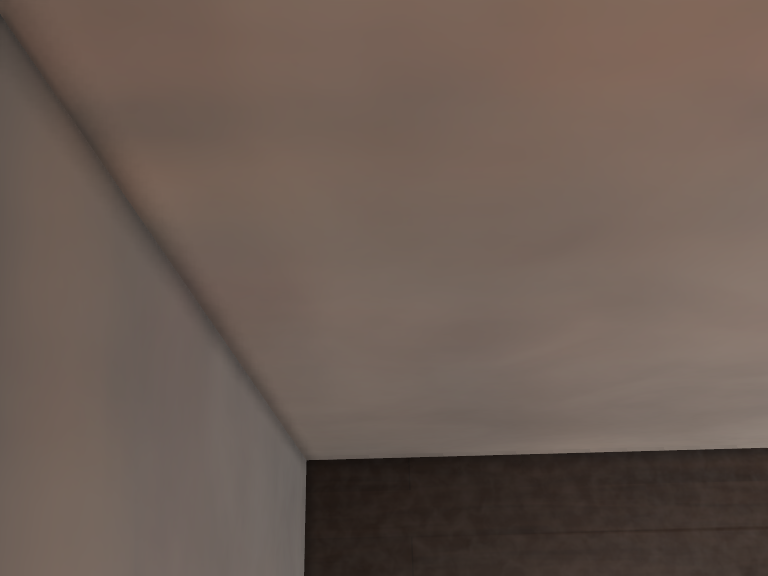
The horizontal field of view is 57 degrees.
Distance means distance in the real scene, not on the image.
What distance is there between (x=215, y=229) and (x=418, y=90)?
1.030 feet

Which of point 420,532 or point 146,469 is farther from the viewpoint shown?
point 420,532

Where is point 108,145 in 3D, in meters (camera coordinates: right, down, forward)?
(-0.248, -0.128, 0.632)

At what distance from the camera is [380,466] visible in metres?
2.101

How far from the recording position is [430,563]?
78.34 inches

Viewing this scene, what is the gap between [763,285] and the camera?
96.2 centimetres

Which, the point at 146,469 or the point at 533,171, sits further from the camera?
the point at 146,469

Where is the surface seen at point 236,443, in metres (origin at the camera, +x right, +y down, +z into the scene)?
(-0.248, 0.262, 1.181)

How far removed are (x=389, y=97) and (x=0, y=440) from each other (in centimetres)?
38.5

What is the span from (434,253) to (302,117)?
0.978 ft

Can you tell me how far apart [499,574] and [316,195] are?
159.5 centimetres

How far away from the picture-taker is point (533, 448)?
79.64 inches

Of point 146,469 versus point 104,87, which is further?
point 146,469

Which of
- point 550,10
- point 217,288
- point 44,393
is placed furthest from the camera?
point 217,288

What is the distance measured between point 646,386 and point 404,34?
3.678ft

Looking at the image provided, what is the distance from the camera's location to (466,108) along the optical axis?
0.595 metres

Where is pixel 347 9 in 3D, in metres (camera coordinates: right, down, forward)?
(-0.026, -0.195, 0.492)

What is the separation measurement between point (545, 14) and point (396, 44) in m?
0.109

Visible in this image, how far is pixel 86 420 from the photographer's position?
0.607 metres

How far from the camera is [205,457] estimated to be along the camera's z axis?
0.985 metres

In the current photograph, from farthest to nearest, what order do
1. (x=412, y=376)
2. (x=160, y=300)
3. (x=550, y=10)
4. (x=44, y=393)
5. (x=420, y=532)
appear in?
(x=420, y=532) > (x=412, y=376) > (x=160, y=300) > (x=44, y=393) > (x=550, y=10)

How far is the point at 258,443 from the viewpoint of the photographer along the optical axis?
1372mm

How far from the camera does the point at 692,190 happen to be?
2.386 feet
